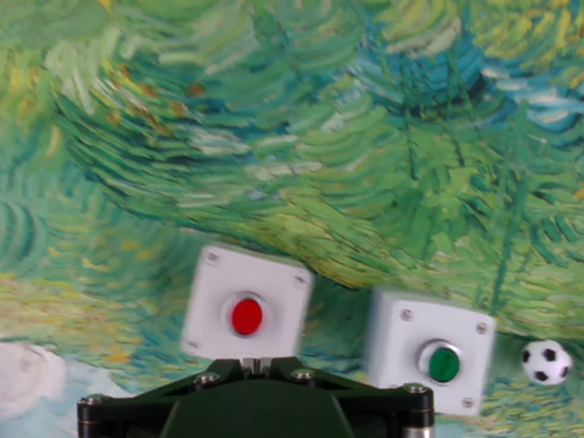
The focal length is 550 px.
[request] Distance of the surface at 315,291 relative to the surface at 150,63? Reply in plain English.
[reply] Straight-line distance, the surface at 150,63 to the surface at 315,291: 22.4 cm.
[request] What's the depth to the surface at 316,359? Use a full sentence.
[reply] The depth of the surface at 316,359 is 44.9 cm.
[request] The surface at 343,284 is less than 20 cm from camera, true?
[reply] No
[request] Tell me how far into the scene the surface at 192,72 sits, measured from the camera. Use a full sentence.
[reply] The surface at 192,72 is at a depth of 43.1 cm.
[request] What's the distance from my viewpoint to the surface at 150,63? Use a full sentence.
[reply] The camera sees the surface at 150,63 at a depth of 42.9 cm.
